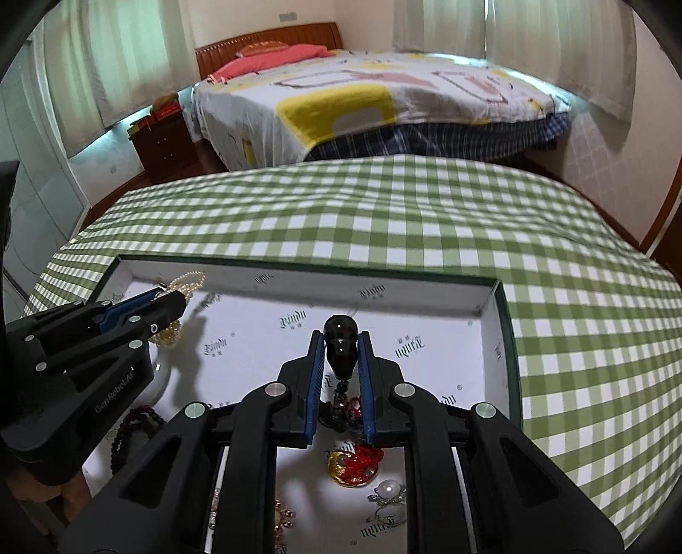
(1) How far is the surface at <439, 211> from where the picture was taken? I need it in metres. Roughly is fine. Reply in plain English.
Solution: Relative to the camera, the surface at <439, 211> sits at a depth of 0.24 metres.
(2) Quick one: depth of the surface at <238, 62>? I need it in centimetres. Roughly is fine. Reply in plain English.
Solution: The camera sees the surface at <238, 62> at a depth of 134 centimetres.
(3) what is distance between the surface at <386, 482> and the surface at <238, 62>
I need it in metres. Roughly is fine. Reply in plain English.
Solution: The Euclidean distance from the surface at <386, 482> to the surface at <238, 62> measures 2.22 metres.
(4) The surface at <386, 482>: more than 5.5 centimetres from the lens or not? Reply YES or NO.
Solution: YES
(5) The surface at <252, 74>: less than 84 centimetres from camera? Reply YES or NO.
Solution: NO
